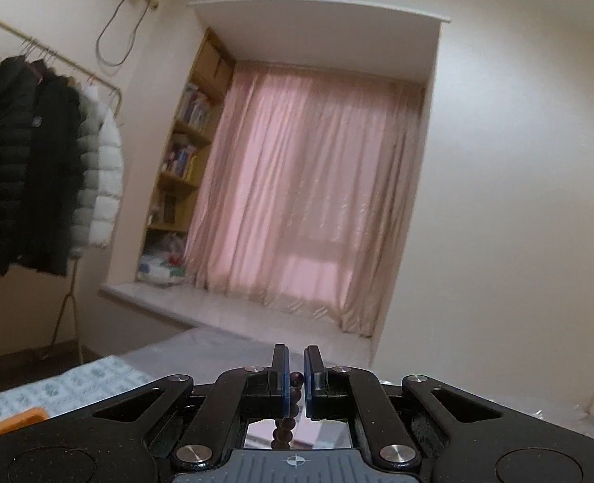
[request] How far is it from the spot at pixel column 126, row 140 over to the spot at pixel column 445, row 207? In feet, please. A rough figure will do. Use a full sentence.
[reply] The direct distance between the spot at pixel column 126, row 140 and the spot at pixel column 445, row 207 works out to 6 ft.
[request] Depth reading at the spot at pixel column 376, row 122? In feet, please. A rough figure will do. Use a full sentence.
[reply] The distance from the camera to the spot at pixel column 376, row 122 is 7 ft.
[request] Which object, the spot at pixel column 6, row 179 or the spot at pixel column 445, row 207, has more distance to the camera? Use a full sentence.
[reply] Between the spot at pixel column 6, row 179 and the spot at pixel column 445, row 207, the one lying at greater depth is the spot at pixel column 445, row 207.
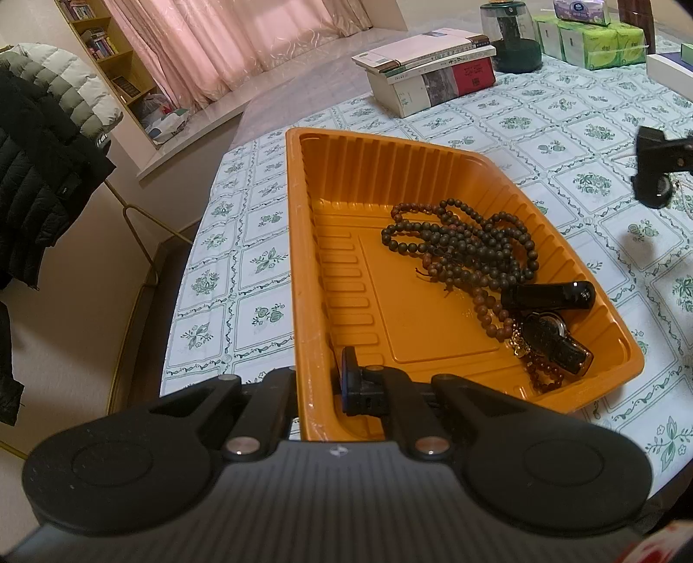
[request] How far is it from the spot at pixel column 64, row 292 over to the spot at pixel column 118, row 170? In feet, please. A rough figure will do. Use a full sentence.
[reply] The direct distance between the spot at pixel column 64, row 292 and the spot at pixel column 118, row 170 works out to 2 ft.
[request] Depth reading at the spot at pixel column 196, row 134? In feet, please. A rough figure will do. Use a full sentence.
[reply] The distance from the camera to the spot at pixel column 196, row 134 is 4 ft.
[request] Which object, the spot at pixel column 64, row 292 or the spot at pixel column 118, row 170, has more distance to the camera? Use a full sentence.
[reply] Between the spot at pixel column 64, row 292 and the spot at pixel column 118, row 170, the one lying at greater depth is the spot at pixel column 118, row 170.
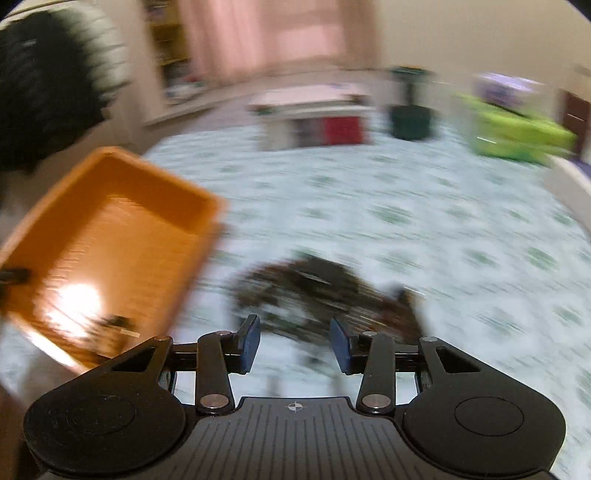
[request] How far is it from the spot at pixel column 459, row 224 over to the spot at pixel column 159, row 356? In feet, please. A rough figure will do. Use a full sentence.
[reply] The direct distance between the spot at pixel column 459, row 224 and the spot at pixel column 159, row 356 works out to 1 ft.
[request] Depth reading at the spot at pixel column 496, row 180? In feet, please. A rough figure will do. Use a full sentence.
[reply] The distance from the camera to the spot at pixel column 496, row 180 is 1 ft.
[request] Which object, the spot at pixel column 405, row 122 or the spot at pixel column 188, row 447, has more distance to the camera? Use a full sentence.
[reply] Between the spot at pixel column 405, row 122 and the spot at pixel column 188, row 447, the one lying at greater depth is the spot at pixel column 405, row 122.
